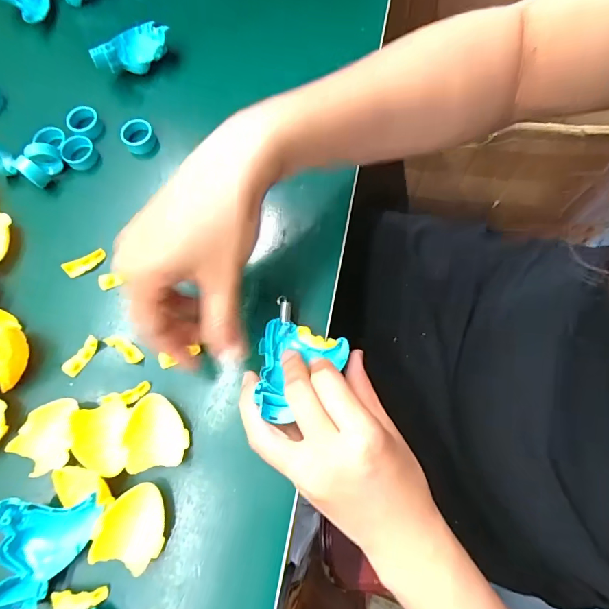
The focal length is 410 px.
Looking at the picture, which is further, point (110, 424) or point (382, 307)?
point (382, 307)

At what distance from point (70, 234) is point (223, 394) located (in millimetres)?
179

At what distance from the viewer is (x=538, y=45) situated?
239 mm

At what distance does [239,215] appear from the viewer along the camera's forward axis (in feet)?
0.676

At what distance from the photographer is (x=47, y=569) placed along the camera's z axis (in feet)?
0.793

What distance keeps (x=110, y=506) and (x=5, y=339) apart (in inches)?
4.94

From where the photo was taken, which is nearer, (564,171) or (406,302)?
(406,302)

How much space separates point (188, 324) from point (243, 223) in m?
0.066

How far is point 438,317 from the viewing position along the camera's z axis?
1.246 feet

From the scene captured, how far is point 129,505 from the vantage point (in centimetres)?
24.3

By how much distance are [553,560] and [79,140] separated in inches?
19.78

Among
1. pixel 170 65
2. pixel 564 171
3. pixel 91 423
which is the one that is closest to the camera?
pixel 91 423

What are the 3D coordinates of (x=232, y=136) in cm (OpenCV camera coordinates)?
(-3.6, -8.4, 20.5)

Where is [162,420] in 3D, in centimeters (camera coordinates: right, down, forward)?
(-9.1, 7.5, 26.1)

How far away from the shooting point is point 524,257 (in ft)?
1.236

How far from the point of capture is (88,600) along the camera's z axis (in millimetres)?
235

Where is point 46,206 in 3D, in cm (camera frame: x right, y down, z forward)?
(-20.6, -7.8, 32.5)

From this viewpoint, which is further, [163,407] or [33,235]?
[33,235]

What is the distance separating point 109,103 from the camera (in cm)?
35.3

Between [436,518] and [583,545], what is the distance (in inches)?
5.61

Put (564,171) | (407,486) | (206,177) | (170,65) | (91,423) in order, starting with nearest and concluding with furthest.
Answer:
(206,177) < (407,486) < (91,423) < (170,65) < (564,171)

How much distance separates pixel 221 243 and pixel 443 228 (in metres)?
0.293

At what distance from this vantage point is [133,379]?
0.913 ft
